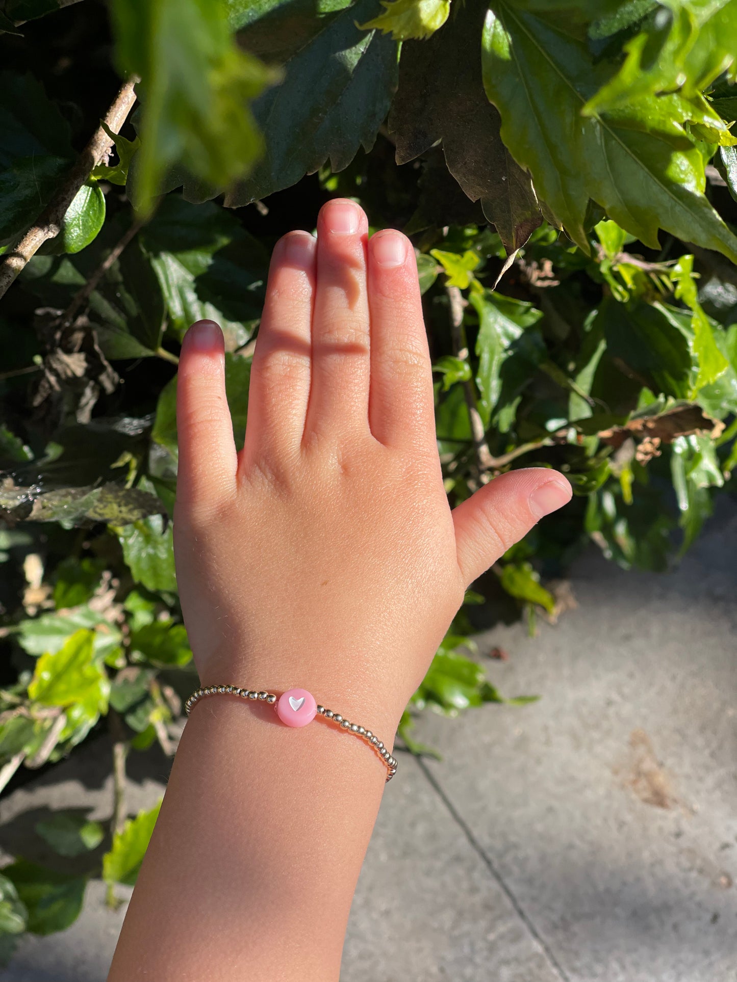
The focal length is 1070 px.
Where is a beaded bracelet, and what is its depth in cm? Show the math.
Position in the image: (299, 715)
Opposite edges: (201, 687), (395, 760)
Size in pixels = sqrt((395 - 201)^2 + (760 - 687)^2) = 207 px
True size ≈ 4.4 cm
Distance from the camera = focal length * true size / size in pixels = 1070 * 4.4 / 207 = 22.7 cm
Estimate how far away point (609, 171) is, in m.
0.196
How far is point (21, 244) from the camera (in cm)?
22.8
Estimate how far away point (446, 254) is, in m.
0.287
